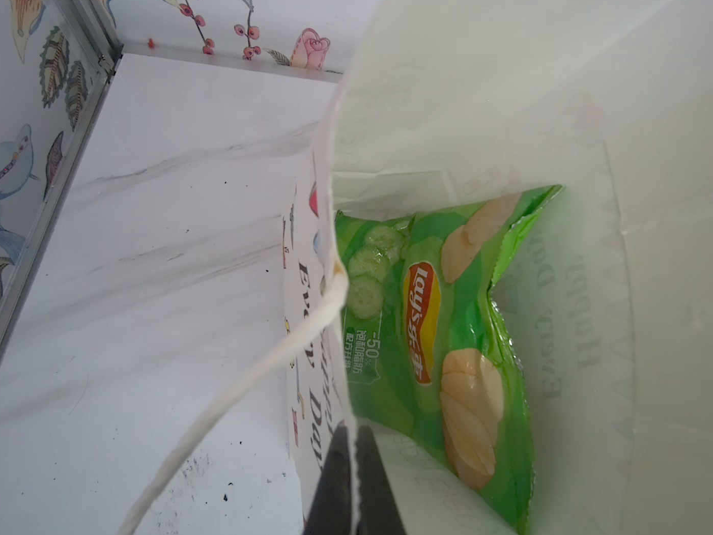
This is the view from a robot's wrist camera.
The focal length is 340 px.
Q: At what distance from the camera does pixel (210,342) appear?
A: 332 mm.
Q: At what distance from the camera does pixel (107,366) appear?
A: 313 mm.
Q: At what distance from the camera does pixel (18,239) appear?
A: 377 mm.
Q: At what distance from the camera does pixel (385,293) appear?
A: 252 mm.
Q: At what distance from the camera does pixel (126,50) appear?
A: 458 mm.
